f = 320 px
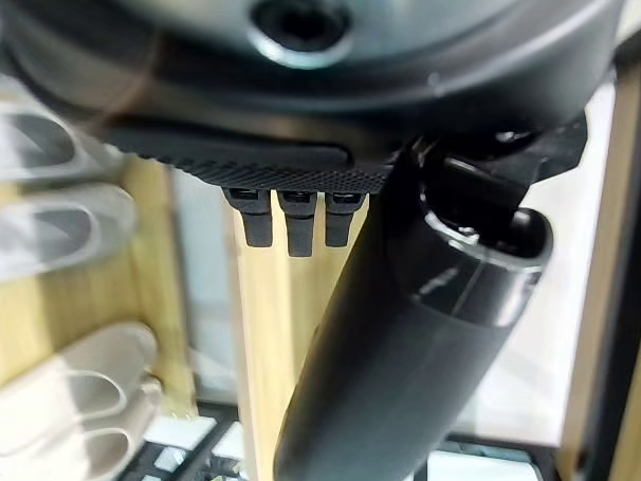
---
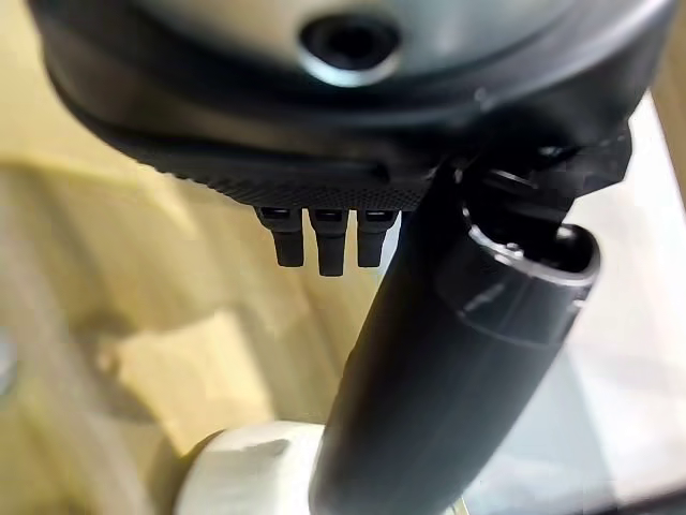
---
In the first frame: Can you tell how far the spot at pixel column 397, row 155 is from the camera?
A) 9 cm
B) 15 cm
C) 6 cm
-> C) 6 cm
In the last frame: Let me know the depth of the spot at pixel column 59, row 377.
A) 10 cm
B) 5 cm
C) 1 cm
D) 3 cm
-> A) 10 cm
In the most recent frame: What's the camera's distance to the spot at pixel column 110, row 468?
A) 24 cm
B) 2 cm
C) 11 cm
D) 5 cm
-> C) 11 cm
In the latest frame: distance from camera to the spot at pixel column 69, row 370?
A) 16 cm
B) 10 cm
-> B) 10 cm
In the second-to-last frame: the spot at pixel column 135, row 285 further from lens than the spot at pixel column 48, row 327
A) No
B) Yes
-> B) Yes
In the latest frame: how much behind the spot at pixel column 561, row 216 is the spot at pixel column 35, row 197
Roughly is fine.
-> 6 cm
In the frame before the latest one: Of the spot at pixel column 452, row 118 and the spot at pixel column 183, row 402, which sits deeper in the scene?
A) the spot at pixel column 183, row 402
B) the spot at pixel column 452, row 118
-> A) the spot at pixel column 183, row 402
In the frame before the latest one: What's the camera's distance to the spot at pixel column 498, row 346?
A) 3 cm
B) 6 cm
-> B) 6 cm
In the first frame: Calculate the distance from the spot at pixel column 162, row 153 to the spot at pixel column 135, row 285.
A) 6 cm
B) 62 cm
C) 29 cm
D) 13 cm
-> B) 62 cm
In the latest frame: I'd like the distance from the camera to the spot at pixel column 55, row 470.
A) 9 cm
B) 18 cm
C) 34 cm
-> A) 9 cm
